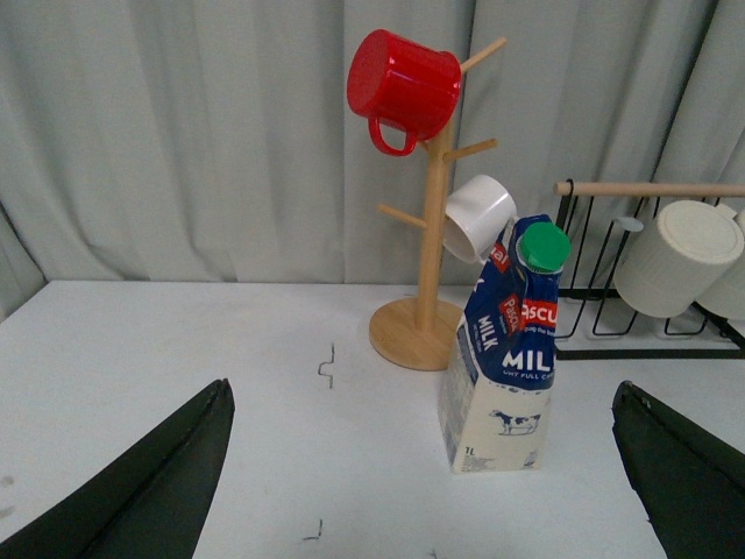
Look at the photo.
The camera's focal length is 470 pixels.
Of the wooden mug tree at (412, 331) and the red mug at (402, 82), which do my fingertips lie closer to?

The red mug

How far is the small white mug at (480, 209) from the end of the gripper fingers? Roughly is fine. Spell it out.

Thirty-seven centimetres

